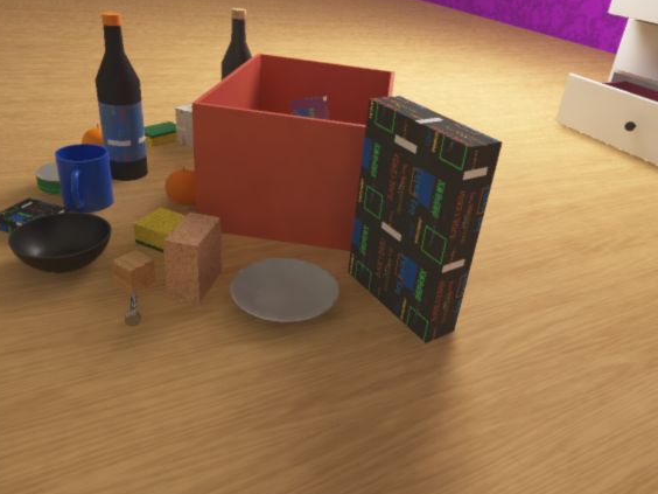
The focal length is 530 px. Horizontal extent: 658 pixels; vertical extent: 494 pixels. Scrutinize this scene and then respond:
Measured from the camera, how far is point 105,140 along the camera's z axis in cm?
102.2

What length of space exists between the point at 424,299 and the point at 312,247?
0.876ft

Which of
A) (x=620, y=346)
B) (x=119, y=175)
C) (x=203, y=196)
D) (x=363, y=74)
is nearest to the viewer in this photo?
(x=620, y=346)

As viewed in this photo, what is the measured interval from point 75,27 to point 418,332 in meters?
2.147

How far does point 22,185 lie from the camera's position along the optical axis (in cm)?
100.7

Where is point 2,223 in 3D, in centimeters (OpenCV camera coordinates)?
(-50.6, -3.7, 85.9)

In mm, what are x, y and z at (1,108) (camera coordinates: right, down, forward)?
(-799, -341, 1339)

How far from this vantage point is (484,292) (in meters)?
0.832

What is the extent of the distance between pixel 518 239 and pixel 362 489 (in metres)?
0.617

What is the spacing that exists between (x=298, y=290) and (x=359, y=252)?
0.355 feet

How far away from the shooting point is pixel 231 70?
3.792 feet

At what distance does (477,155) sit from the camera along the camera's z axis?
585mm

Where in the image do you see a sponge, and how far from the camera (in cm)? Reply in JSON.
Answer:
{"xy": [160, 133], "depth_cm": 121.5}

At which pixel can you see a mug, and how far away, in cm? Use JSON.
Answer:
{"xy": [84, 178], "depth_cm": 90.8}

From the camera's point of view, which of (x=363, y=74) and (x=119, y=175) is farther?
(x=363, y=74)

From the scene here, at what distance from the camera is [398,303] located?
75.0 centimetres

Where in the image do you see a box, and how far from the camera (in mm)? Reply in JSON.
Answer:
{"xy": [193, 257], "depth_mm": 713}

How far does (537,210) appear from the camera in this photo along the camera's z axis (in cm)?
110.6

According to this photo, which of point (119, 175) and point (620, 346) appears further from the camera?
point (119, 175)

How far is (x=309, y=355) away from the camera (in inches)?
26.87
